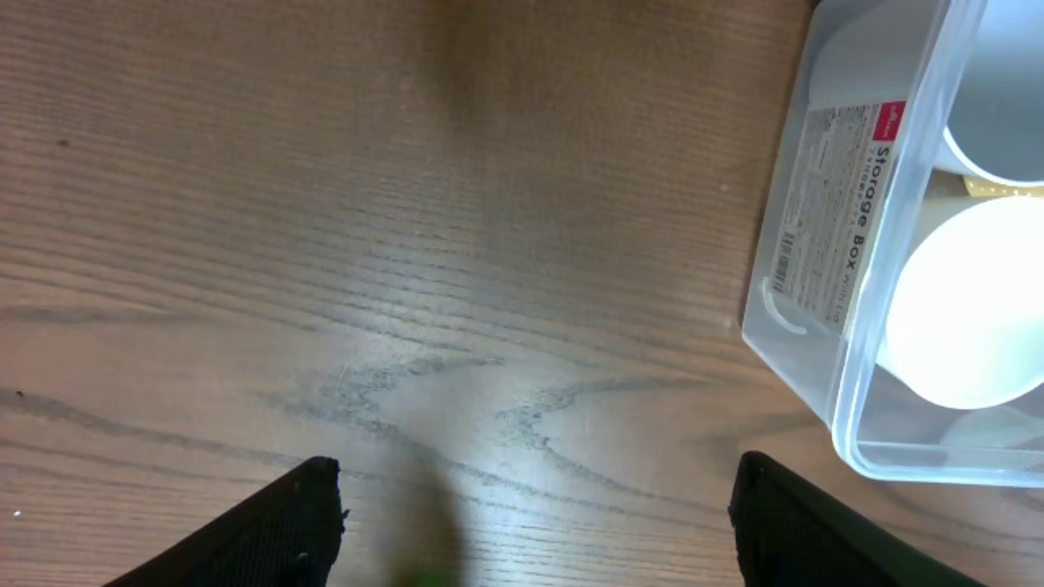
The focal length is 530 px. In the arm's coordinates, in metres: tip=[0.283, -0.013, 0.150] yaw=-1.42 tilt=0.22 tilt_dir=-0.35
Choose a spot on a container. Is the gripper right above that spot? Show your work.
Container: at (886, 46)
Going straight down, the gripper lands at: (487, 275)
Error right in the picture ≈ 0.134 m
Error up in the picture ≈ 0.094 m
Picture right, in the arm's axes = (cos(yaw), sin(yaw)) = (cos(-1.42), sin(-1.42)) = (0.150, -0.989)
Picture up, in the arm's axes = (-sin(yaw), cos(yaw)) = (0.989, 0.150)
Move = error right × picture right + error up × picture up = 0.134 × (0.150, -0.989) + 0.094 × (0.989, 0.150) = (0.113, -0.118) m
Target = tip + move = (0.283, -0.013) + (0.113, -0.118) = (0.396, -0.131) m
Length of the move = √(0.113² + (-0.118)²) = 0.163 m
Lined up (within 0.02 m)? 0.163 ≥ 0.02, so no
